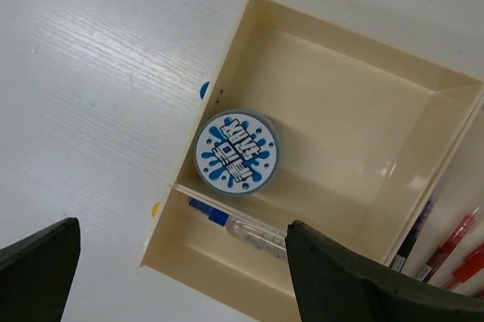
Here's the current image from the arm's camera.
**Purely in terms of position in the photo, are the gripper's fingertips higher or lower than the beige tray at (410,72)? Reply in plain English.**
The gripper's fingertips are lower in the photo.

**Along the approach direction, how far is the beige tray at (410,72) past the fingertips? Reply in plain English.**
I'd say 15.8 centimetres.

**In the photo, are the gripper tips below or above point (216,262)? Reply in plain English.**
In the photo, the gripper tips are above point (216,262).

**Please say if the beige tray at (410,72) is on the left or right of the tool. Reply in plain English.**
It's right for the beige tray at (410,72).

